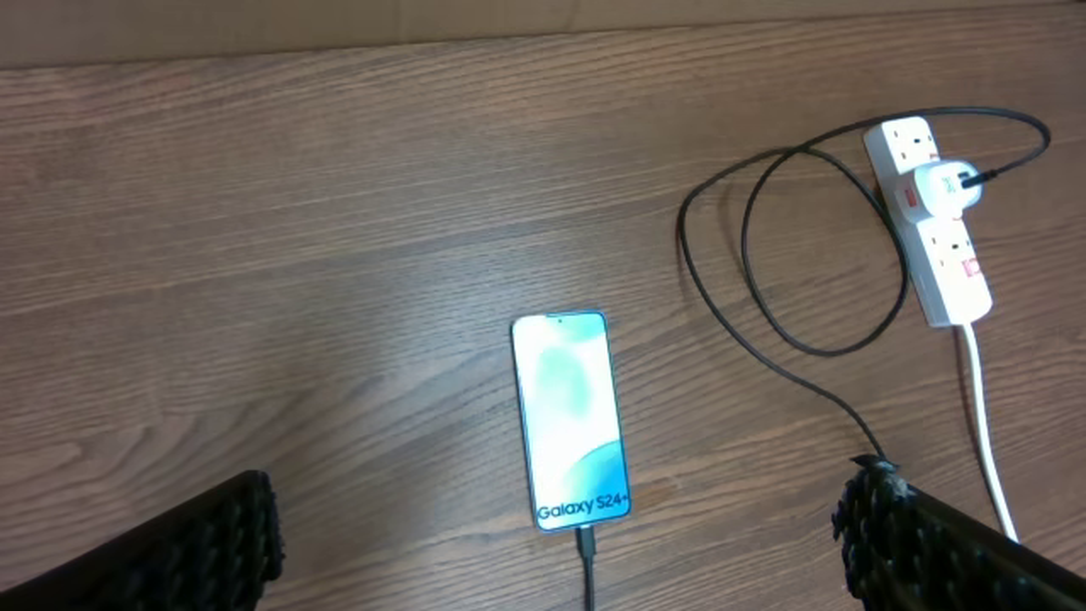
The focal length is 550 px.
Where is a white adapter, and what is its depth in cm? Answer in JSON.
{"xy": [925, 196], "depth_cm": 48.6}
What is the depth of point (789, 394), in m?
0.480
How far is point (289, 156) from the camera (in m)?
0.405
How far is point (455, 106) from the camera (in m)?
0.445
